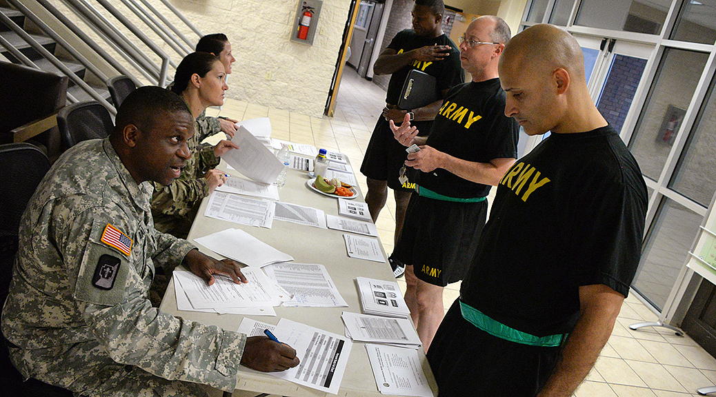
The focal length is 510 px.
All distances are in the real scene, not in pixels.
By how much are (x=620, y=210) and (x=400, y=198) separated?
2.56 meters

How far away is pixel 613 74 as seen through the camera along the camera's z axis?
5660 millimetres

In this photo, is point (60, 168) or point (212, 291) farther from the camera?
point (212, 291)

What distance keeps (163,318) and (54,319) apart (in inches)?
11.6

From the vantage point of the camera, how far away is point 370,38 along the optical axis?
48.9 feet

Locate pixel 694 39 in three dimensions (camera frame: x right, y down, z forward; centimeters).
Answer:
(290, -137, 435)

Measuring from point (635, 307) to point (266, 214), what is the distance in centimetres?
362

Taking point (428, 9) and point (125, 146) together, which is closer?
point (125, 146)

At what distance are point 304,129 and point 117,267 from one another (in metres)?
6.19

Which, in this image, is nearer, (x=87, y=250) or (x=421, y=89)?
(x=87, y=250)

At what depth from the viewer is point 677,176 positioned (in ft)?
14.3

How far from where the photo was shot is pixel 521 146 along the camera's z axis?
7.54m

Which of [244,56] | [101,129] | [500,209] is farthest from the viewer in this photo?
[244,56]

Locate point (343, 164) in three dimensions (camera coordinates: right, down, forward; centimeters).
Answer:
(-10, -23, 334)

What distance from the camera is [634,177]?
1215mm

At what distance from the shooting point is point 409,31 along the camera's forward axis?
3699 mm

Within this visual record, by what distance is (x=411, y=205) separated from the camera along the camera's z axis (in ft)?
8.52

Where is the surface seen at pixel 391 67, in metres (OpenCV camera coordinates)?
(0.24, -0.93, 3.60)

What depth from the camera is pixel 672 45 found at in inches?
177

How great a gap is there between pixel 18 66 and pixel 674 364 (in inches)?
180

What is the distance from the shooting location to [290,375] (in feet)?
4.31

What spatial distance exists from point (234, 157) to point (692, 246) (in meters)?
3.55

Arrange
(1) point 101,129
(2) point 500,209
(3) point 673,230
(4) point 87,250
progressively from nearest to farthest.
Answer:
(4) point 87,250
(2) point 500,209
(1) point 101,129
(3) point 673,230
